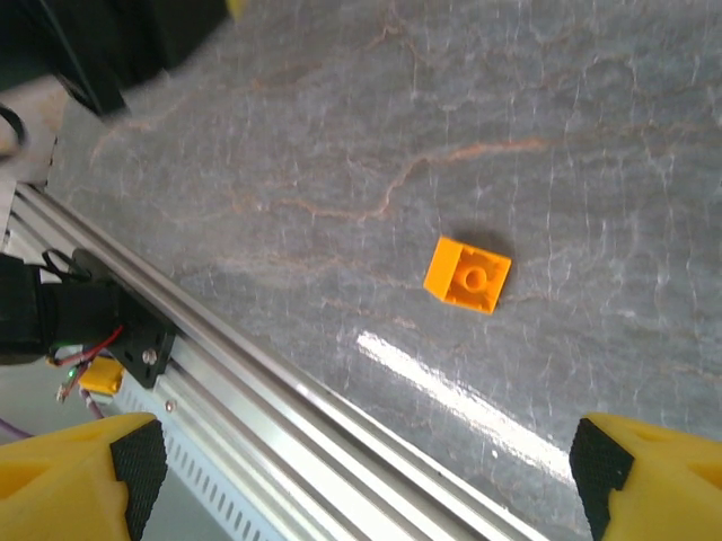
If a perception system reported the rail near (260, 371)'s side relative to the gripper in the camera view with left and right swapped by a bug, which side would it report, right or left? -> Right.
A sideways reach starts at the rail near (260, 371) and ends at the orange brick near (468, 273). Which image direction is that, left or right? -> Right.
